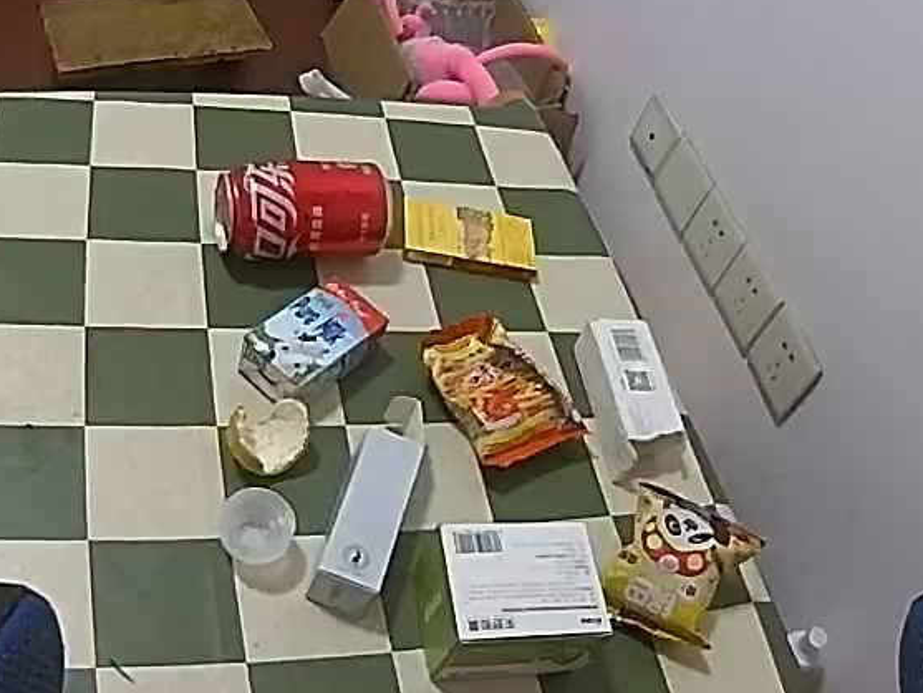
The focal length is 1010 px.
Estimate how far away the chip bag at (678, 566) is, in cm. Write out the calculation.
True span ≈ 8.4 cm
Edge pixels: (650, 633), (704, 506)
Apparent span = √((704 − 650)² + (633 − 506)²) = 138 px
Depth = focal length × true span / apparent span = 1010 × 8.4 / 138 = 61.5 cm
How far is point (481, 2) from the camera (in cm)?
157.5
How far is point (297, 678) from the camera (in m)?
0.506
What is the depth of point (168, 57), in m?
1.184
